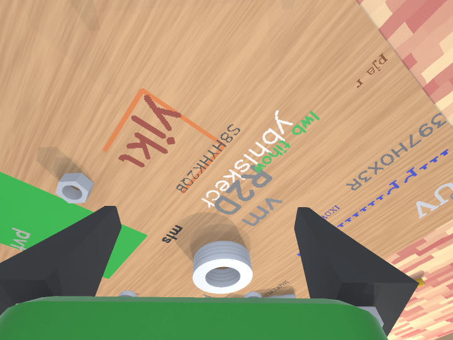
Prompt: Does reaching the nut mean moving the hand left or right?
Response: left

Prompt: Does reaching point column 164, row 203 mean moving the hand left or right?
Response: left

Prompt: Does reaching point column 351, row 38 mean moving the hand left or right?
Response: right

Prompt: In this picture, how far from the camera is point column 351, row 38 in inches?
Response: 5.4

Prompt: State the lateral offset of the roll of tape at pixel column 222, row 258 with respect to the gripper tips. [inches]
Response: right by 0.2

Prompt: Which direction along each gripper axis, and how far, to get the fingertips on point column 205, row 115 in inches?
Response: left by 0.2, then up by 1.2, then forward by 2.3

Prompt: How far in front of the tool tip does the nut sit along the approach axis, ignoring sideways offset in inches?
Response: 2.1

